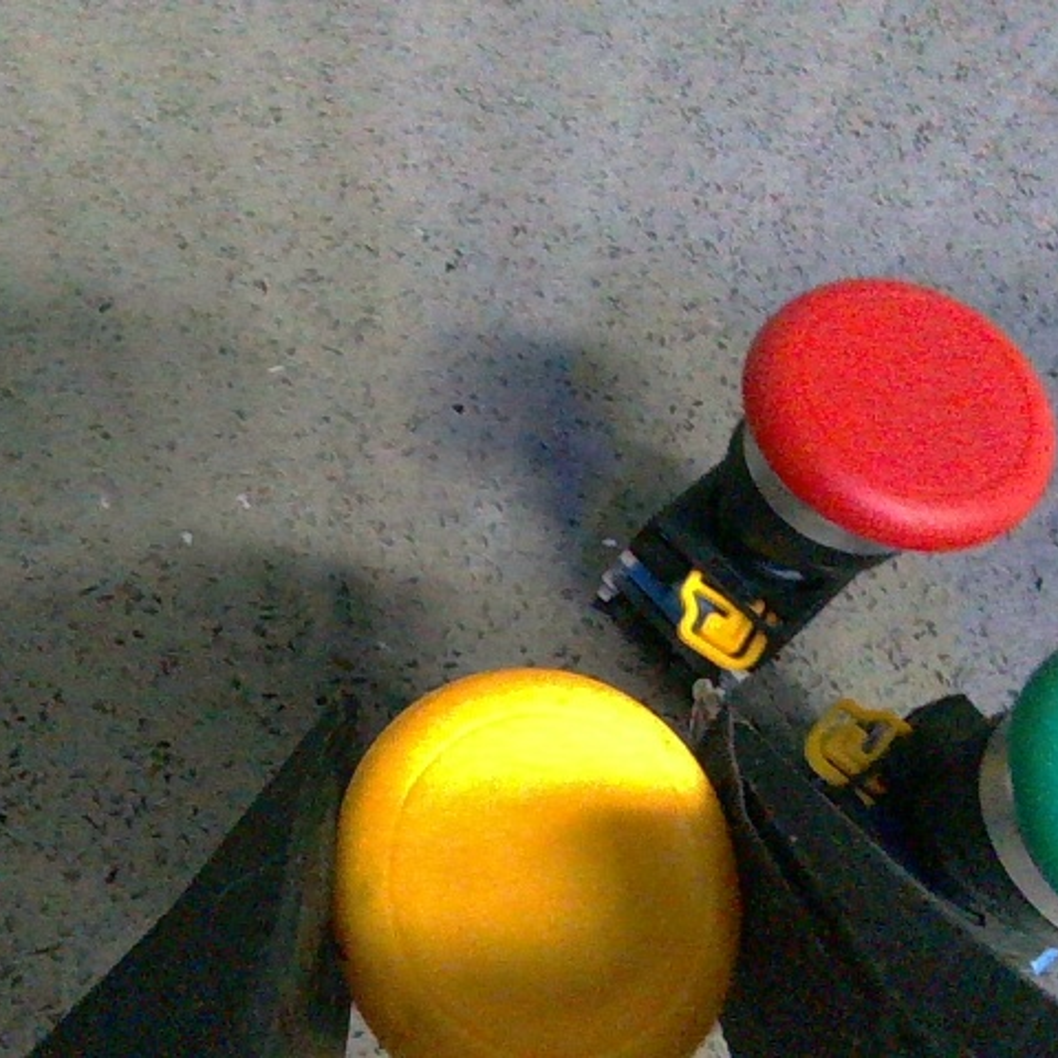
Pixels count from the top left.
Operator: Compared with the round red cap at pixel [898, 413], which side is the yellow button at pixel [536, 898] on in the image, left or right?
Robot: left
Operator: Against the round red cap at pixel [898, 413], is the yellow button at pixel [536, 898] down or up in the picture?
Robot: down
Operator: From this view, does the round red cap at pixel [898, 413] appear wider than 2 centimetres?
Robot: yes
